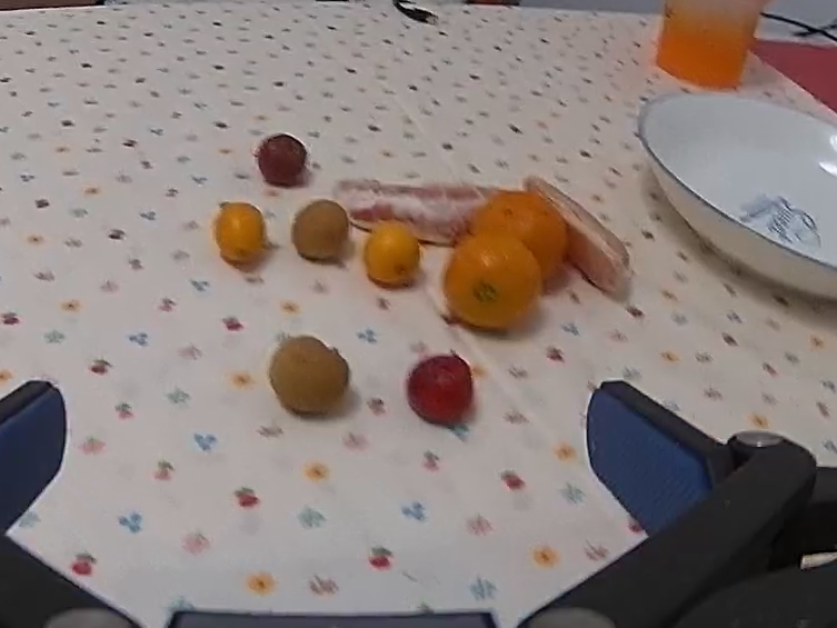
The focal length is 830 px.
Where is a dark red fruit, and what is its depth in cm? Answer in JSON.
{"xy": [440, 386], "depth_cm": 27.9}
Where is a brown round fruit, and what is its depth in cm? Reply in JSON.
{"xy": [311, 376], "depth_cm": 27.6}
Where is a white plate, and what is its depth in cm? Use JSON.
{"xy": [793, 196], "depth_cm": 45.0}
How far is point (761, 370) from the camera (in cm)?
32.0
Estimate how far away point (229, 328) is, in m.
0.318
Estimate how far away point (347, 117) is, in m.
0.490
